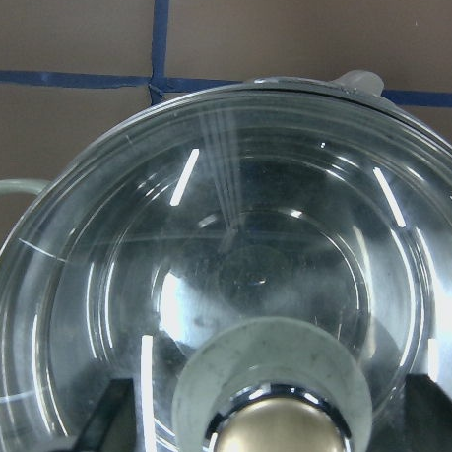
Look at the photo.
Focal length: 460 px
Up or down relative to the camera picture to get the arm pointing at the lid?
up
